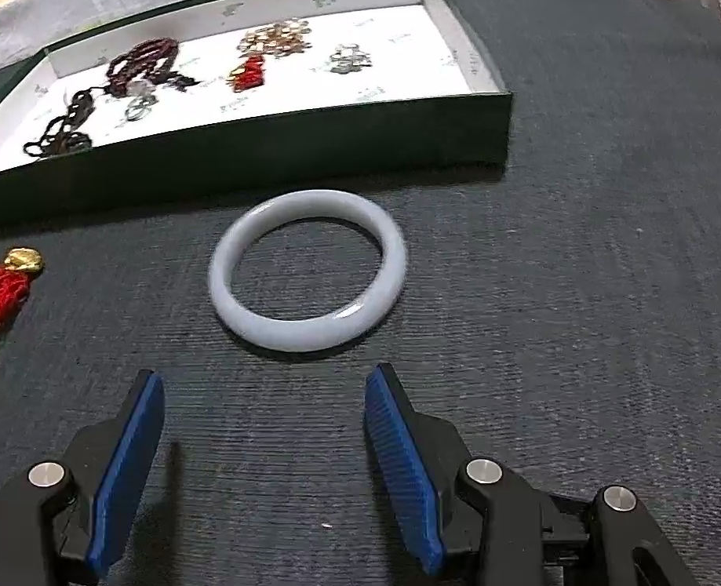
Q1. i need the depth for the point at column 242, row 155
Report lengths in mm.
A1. 181 mm

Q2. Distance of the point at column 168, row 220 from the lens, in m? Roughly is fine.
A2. 0.19 m

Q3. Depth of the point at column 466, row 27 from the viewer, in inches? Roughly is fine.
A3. 9 in

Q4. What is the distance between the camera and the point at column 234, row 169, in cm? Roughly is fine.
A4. 19 cm

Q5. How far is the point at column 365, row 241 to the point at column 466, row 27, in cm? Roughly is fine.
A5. 14 cm

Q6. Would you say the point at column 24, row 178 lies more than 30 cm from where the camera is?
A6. no

